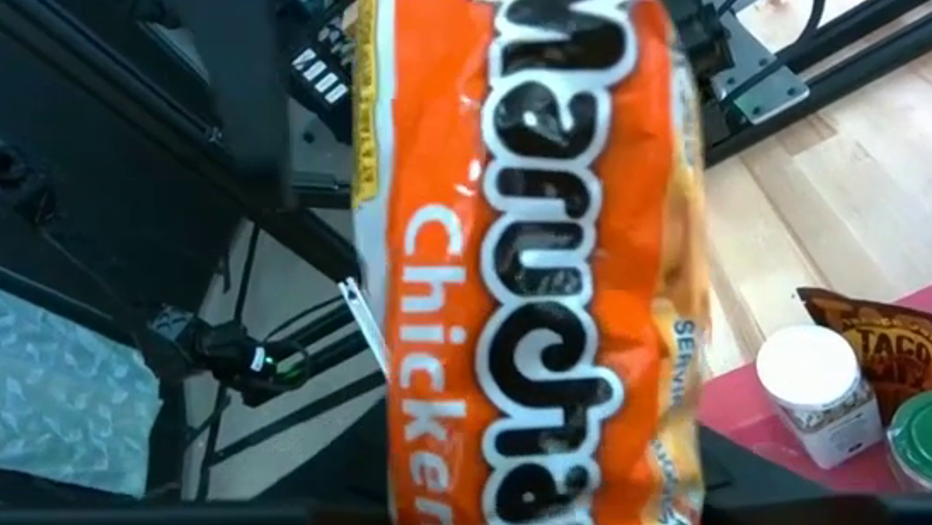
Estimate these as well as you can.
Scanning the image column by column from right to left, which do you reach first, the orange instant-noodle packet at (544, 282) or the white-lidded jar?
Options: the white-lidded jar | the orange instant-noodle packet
the white-lidded jar
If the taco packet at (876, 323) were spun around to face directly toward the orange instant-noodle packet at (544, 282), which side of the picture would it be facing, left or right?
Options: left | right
left
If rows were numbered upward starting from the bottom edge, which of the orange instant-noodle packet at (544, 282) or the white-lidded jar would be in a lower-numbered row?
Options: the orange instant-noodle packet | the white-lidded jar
the white-lidded jar
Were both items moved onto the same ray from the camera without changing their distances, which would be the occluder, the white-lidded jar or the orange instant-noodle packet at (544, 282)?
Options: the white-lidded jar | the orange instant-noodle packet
the orange instant-noodle packet
